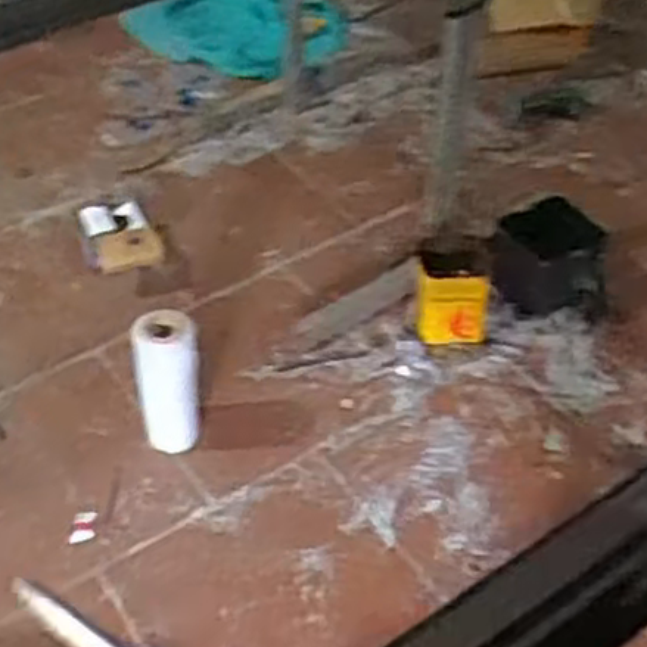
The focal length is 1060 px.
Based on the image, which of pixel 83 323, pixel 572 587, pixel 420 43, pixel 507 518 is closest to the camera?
pixel 572 587

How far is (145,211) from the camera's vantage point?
1.973 m

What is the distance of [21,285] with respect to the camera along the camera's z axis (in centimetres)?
194.0

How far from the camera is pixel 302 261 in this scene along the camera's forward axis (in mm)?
2012

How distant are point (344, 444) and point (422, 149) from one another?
0.862 metres

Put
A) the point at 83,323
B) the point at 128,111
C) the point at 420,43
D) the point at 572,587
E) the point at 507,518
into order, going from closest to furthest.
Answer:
the point at 572,587
the point at 507,518
the point at 83,323
the point at 128,111
the point at 420,43

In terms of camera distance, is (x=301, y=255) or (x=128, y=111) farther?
(x=128, y=111)

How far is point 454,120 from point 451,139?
5.2cm

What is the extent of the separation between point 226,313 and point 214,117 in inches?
27.84

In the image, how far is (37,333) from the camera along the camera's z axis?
6.384 feet

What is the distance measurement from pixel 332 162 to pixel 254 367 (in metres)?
0.629

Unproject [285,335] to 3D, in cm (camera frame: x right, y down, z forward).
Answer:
(-6.8, 2.0, 186.4)

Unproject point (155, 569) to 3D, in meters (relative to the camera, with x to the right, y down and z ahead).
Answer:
(-0.251, 0.364, 1.587)

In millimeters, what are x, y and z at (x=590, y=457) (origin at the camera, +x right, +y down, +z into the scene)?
(429, 214, 1774)

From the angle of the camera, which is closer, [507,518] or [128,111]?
[507,518]

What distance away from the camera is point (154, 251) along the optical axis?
1.966 m

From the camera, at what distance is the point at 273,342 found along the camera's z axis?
6.083 ft

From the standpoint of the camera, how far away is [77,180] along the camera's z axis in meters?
2.129

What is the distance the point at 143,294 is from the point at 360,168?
1.910 feet

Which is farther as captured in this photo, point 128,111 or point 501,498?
point 128,111

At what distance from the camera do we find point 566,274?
1995 millimetres

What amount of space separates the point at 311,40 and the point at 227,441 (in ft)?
4.151

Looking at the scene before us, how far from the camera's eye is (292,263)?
79.05 inches
